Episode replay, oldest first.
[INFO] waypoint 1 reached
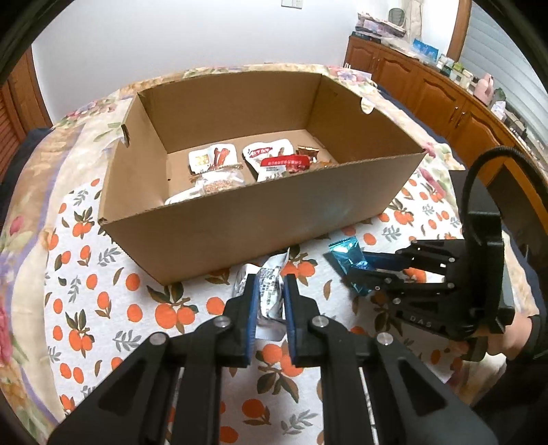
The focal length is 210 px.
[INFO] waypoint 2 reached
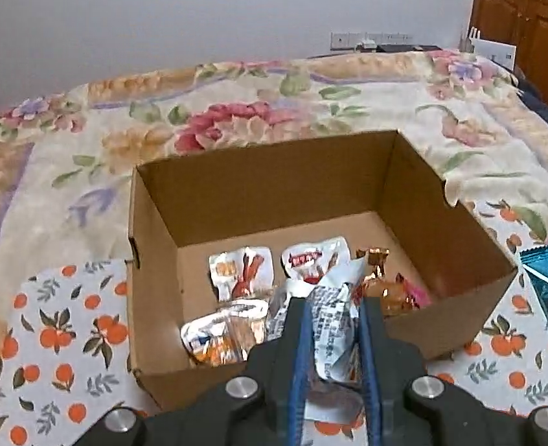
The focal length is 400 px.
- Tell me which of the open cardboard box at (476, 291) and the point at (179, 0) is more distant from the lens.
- the point at (179, 0)
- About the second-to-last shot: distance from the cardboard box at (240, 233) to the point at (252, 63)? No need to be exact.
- 1.72 meters
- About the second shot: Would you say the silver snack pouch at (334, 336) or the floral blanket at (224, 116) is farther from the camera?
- the floral blanket
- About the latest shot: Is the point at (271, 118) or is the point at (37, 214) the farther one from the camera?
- the point at (271, 118)
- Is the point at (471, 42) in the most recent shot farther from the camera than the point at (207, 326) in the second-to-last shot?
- yes
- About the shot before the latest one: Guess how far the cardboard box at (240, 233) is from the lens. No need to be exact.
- 0.16 meters
